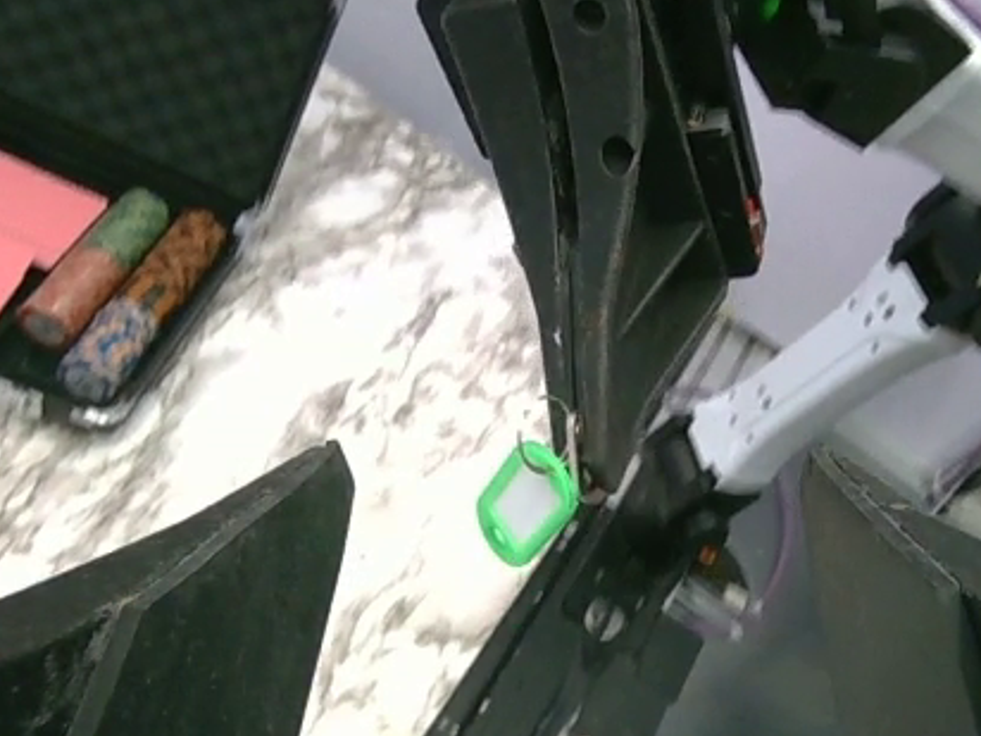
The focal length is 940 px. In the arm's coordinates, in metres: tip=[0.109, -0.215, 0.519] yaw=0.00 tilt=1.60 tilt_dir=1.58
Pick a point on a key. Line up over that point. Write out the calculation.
Key: pixel (520, 499)
Spot straight below the gripper: below the image
Offset right in the image ≈ 0.017 m
Offset up in the image ≈ 0.044 m
Image right, in the arm's axes = (cos(yaw), sin(yaw)) = (cos(0.00), sin(0.00)) = (1.000, 0.000)
Image up, in the arm's axes = (-sin(yaw), cos(yaw)) = (0.000, 1.000)
Move = offset right × image right + offset up × image up = 0.017 × (1.000, 0.000) + 0.044 × (0.000, 1.000) = (0.017, 0.044) m
Goal = tip + move = (0.109, -0.215) + (0.017, 0.044) = (0.126, -0.171) m
Distance to move = √(0.017² + 0.044²) = 0.047 m
Lined up already (within 0.02 m)? 0.047 ≥ 0.02, so no
